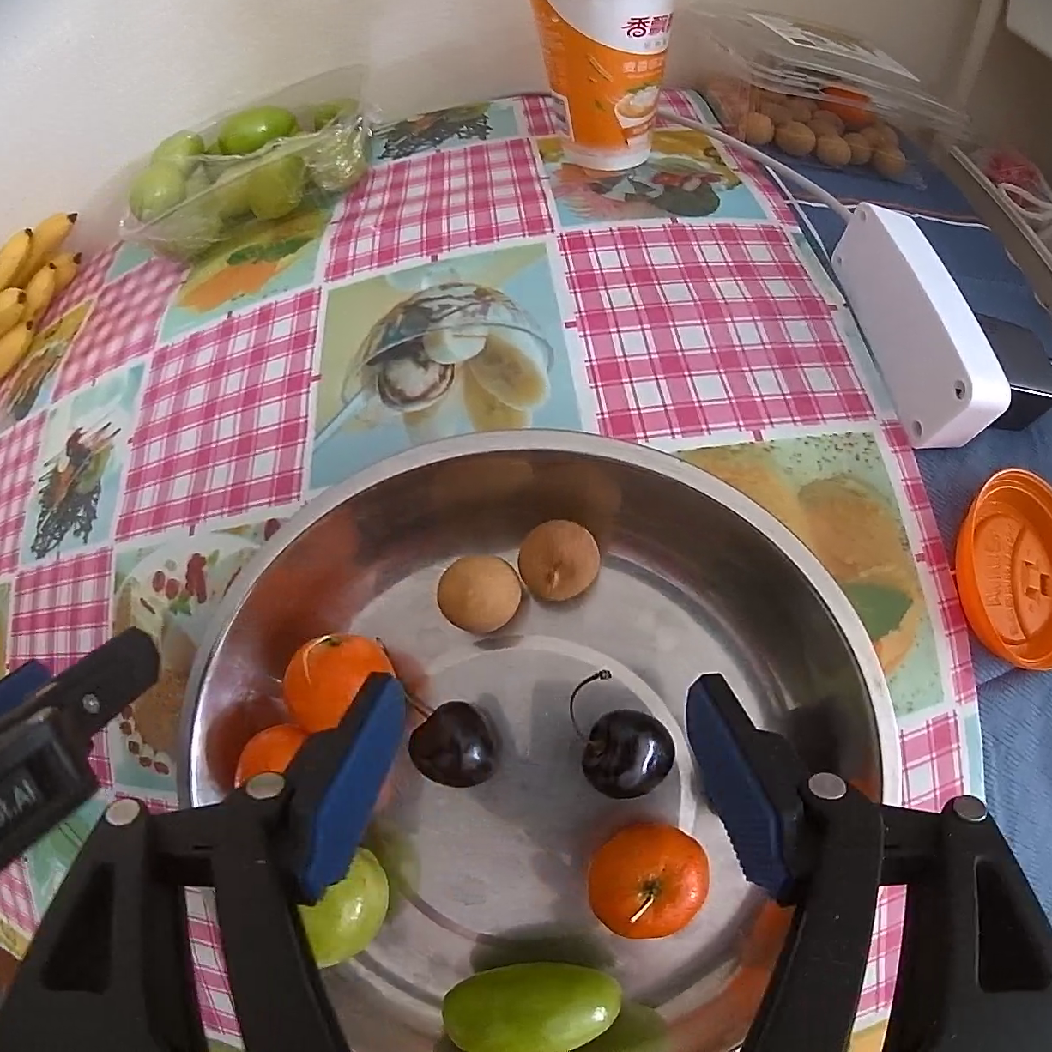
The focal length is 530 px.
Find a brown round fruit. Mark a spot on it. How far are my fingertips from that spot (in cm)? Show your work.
Where the fingertips would meet: pixel (544, 685), depth ≈ 12.9 cm
Brown round fruit: pixel (561, 561), depth ≈ 16.0 cm
Ahead = object depth - fingertip depth = 16.0 - 12.9 = 3.1 cm
Right of the fingertips ≈ 0.5 cm
Down from the fingertips ≈ -3.0 cm
Distance = √(ahead² + right² + down²) = √(3.1² + 0.5² + (-3.0)²) = 4.3 cm
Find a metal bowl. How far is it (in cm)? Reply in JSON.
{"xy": [704, 585], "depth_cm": 16.7}
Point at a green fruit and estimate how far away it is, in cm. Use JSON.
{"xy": [341, 922], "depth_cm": 12.2}
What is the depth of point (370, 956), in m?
0.14
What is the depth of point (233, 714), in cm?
15.6
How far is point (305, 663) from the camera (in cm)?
14.8
